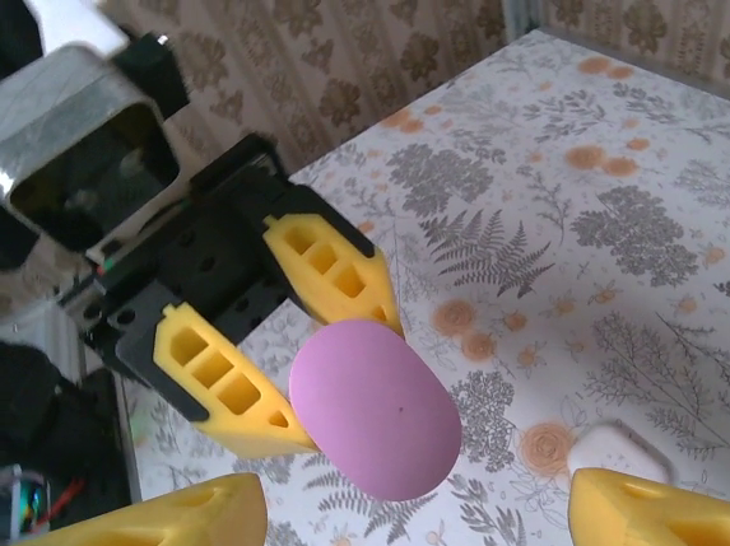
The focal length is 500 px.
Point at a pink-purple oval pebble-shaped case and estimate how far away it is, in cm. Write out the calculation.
Location: (370, 401)
Opposite edges: (312, 337), (440, 483)
Size in the image = √((440 − 312)² + (483 − 337)²) = 194 px
Actual size ≈ 5.8 cm
Distance from the camera = focal length × actual size ÷ size in the image = 500 × 5.8 ÷ 194 = 14.9 cm
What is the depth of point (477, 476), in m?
0.364
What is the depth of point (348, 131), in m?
0.767
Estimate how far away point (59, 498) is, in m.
0.447
